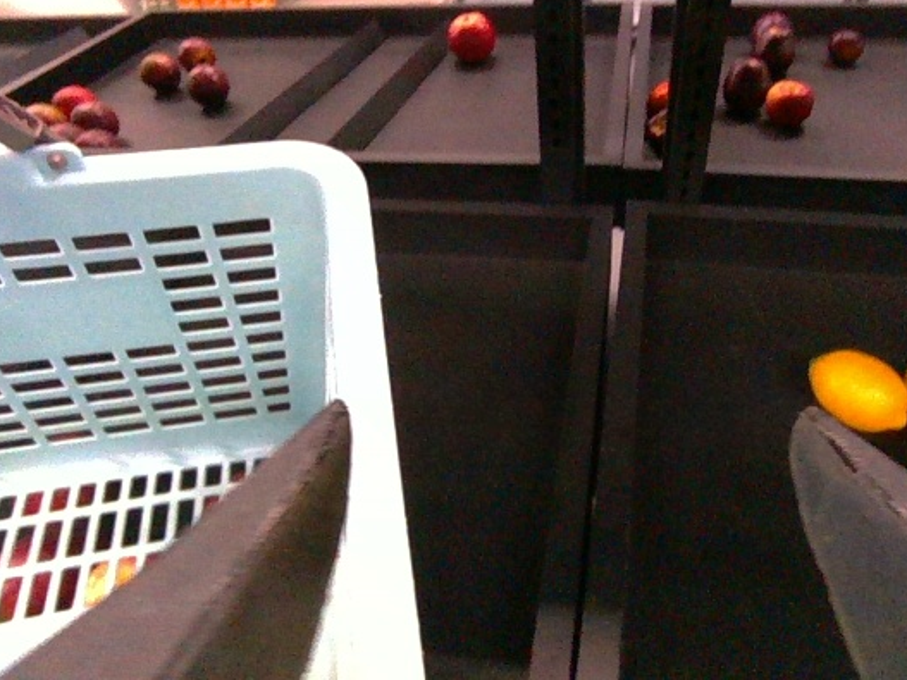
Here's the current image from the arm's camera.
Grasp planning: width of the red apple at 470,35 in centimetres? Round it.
10
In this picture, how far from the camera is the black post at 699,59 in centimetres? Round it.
77
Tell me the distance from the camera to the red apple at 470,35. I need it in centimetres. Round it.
138
